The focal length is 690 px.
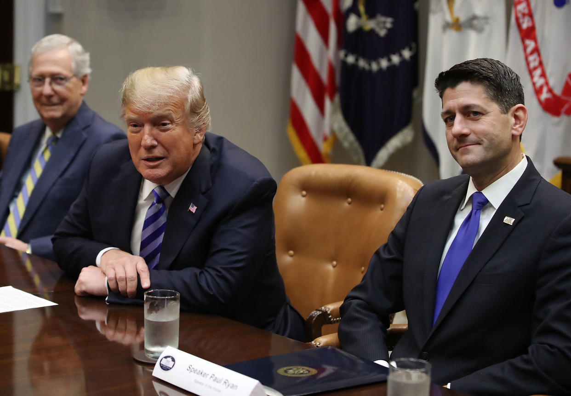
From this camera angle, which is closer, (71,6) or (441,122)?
(441,122)

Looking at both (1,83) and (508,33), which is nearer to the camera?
(508,33)

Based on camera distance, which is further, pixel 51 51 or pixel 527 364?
pixel 51 51

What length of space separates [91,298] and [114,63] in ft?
10.5

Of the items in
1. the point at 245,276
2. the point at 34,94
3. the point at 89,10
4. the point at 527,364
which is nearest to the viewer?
the point at 527,364

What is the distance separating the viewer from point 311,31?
4387 mm

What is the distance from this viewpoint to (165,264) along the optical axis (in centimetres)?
215

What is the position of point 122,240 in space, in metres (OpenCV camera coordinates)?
(-0.54, 0.14, 2.29)

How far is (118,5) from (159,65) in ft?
1.98

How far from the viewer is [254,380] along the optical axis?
1253 mm

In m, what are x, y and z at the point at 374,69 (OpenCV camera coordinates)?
(0.53, -0.77, 4.09)

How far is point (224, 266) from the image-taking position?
6.79 feet

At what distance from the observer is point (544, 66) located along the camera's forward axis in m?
3.43

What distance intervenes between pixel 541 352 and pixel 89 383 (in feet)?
3.34

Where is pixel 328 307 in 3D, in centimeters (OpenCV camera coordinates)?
(15, 38, 238)

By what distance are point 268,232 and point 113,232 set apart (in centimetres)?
53

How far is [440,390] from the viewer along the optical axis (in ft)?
4.60

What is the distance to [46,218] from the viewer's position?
10.7 ft

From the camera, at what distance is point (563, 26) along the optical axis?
336 centimetres

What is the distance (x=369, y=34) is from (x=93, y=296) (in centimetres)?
262

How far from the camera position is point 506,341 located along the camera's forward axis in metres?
1.75

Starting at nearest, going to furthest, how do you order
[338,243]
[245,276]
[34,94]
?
[245,276] → [338,243] → [34,94]

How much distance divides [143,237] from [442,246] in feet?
3.13
